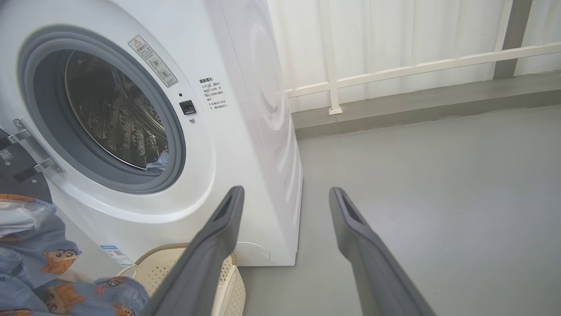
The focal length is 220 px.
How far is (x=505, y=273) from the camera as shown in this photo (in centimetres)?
44.2

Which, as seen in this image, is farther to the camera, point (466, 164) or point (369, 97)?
point (369, 97)

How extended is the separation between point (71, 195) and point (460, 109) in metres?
1.486

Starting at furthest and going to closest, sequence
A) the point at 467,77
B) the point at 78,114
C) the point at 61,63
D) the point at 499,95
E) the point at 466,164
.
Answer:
the point at 467,77 > the point at 499,95 > the point at 466,164 > the point at 78,114 > the point at 61,63

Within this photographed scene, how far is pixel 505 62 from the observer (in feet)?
3.419

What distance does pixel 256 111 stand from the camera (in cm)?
39.6

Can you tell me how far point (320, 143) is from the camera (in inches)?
44.41

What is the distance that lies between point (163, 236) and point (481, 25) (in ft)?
4.956

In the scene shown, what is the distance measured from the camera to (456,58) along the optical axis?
3.265 ft

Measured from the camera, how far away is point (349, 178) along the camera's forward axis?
2.753 ft

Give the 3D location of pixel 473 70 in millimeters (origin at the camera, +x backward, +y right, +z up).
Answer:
(-1097, 1033, 560)

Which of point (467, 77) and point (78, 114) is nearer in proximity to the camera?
point (78, 114)

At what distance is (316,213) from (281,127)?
325mm

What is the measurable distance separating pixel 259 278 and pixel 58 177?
22.11 inches

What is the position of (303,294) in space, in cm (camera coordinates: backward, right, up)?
(-52.3, 5.8, -29.1)

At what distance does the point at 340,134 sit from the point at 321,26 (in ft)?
1.752

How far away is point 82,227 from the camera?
1.938 ft

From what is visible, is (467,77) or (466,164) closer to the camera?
(466,164)

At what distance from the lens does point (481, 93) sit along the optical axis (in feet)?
3.257

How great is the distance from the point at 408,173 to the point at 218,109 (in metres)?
0.726

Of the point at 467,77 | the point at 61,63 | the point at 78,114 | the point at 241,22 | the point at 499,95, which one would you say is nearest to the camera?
the point at 241,22

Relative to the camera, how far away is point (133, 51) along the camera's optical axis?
0.320 meters

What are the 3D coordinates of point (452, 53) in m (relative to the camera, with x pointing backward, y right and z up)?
(-1.004, 0.838, 0.588)
